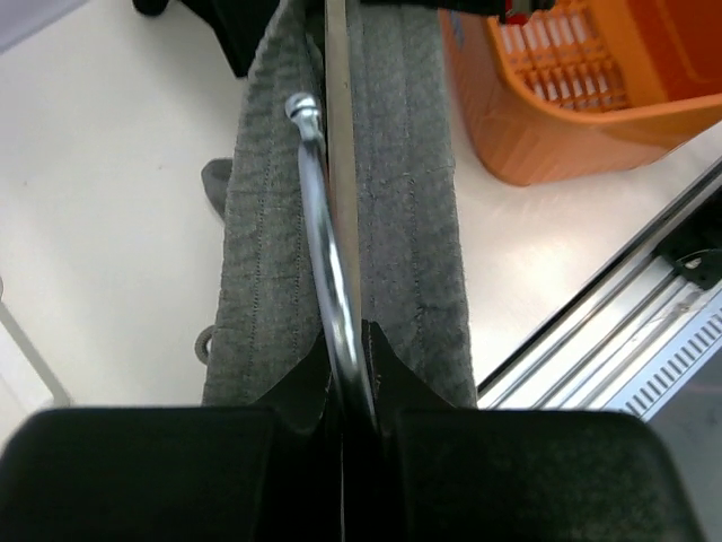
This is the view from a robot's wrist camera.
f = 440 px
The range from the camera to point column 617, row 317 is 47.6 centimeters.
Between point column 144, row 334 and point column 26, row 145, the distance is 29.1 centimeters.
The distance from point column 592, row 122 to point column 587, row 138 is 3.5 centimeters.
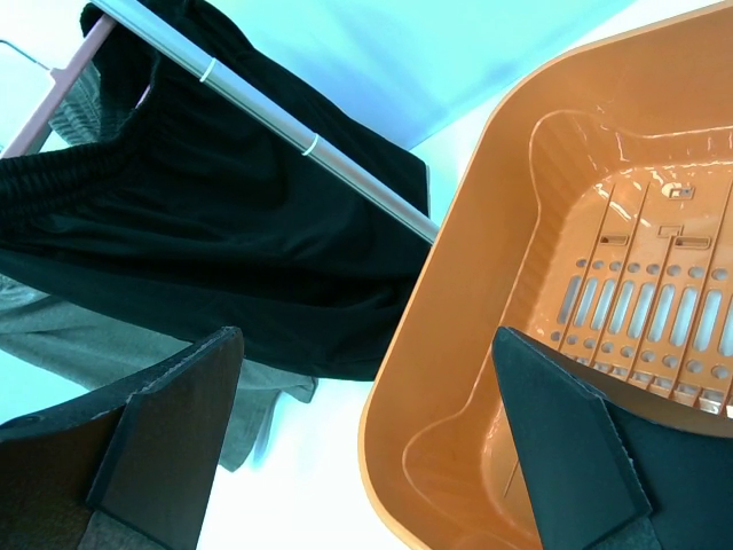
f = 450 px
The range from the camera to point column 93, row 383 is 54.2 centimeters.
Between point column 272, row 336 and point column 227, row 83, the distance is 21.6 centimeters.
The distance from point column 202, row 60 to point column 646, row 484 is 38.5 centimeters.
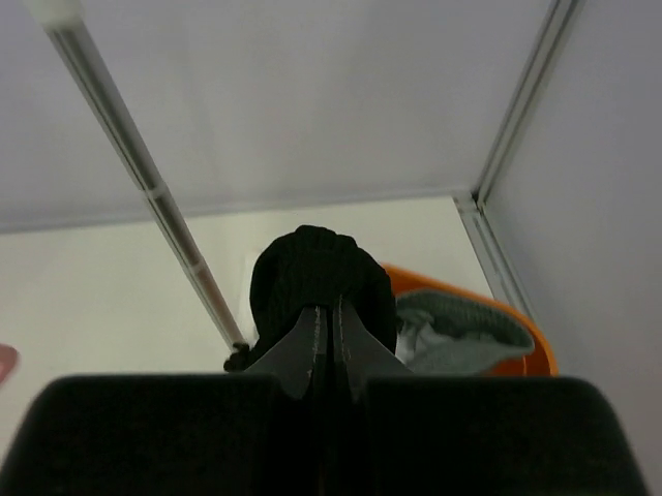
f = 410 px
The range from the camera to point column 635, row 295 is 49.2 centimeters.
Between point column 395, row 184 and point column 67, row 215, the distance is 62.8 centimeters.
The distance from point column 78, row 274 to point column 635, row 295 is 83.4 centimeters.
